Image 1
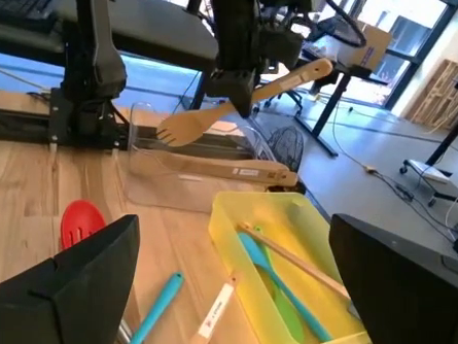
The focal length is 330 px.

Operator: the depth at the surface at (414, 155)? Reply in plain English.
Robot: Measured from the camera, the surface at (414, 155) is 4244 millimeters away.
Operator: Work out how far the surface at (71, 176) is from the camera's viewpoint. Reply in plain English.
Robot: The range from the camera to the surface at (71, 176) is 530 millimeters.
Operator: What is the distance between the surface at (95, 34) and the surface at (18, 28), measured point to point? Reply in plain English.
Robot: The 3D distance between the surface at (95, 34) and the surface at (18, 28) comes to 430 millimeters.
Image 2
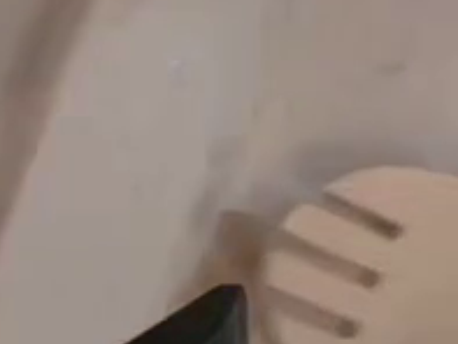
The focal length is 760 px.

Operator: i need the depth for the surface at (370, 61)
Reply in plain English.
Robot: The z-distance from the camera to the surface at (370, 61) is 183 millimeters.
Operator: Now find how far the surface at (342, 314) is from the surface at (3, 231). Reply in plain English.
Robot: Taking depth into account, the surface at (3, 231) and the surface at (342, 314) are 79 millimeters apart.
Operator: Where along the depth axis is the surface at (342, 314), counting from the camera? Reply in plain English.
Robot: As far as I can tell, the surface at (342, 314) is 175 millimeters from the camera.
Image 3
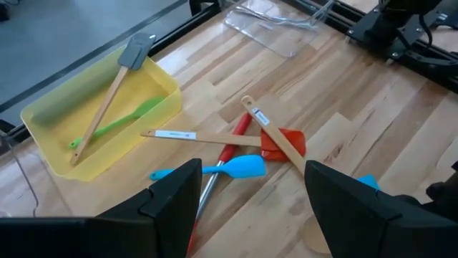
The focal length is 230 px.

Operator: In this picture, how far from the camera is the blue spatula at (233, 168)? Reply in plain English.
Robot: From the viewpoint of this photo, the blue spatula at (233, 168) is 390 millimeters away.
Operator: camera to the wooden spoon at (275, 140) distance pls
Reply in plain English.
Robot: In this image, the depth of the wooden spoon at (275, 140) is roughly 418 millimeters.
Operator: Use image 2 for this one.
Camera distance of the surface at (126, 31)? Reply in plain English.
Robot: In camera coordinates, the surface at (126, 31) has a depth of 186 millimeters.
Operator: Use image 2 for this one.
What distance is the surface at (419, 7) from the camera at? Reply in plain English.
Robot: The surface at (419, 7) appears at a camera distance of 185 millimeters.
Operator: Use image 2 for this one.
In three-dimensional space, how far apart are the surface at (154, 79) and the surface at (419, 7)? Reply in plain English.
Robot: The direct distance between the surface at (154, 79) and the surface at (419, 7) works out to 68 millimeters.
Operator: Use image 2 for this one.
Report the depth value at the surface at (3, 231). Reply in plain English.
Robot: The estimated depth of the surface at (3, 231) from the camera is 180 millimeters.
